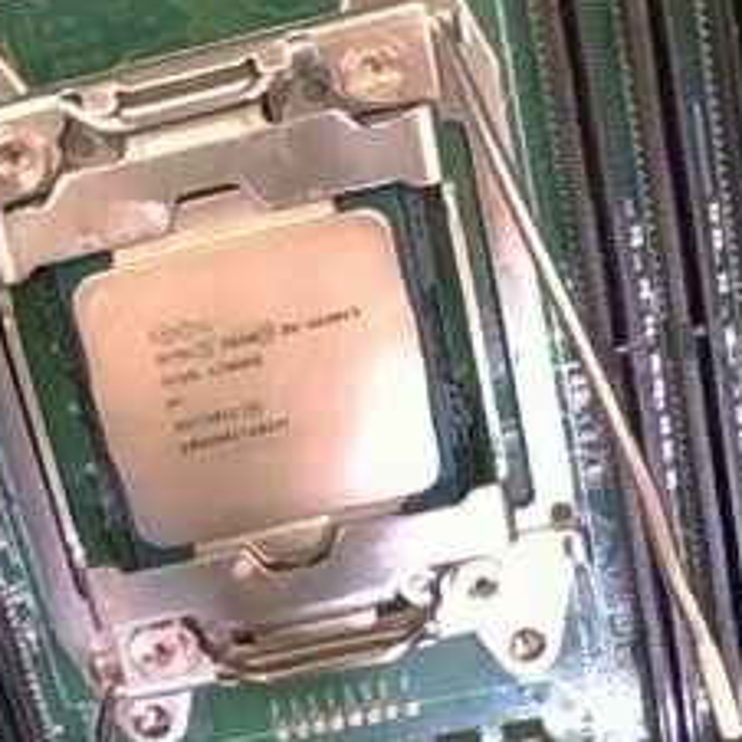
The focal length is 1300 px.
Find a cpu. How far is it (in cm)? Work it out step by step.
Location: (257, 379)
Edges: (97, 411), (421, 340)
Span in pixels = √((421 - 97)² + (411 - 340)²) = 332 px
True span ≈ 4.4 cm
Depth = focal length × true span / span in pixels = 1300 × 4.4 / 332 = 17.2 cm
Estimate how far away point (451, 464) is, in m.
0.176
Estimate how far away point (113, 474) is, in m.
0.176
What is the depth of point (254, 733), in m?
0.196
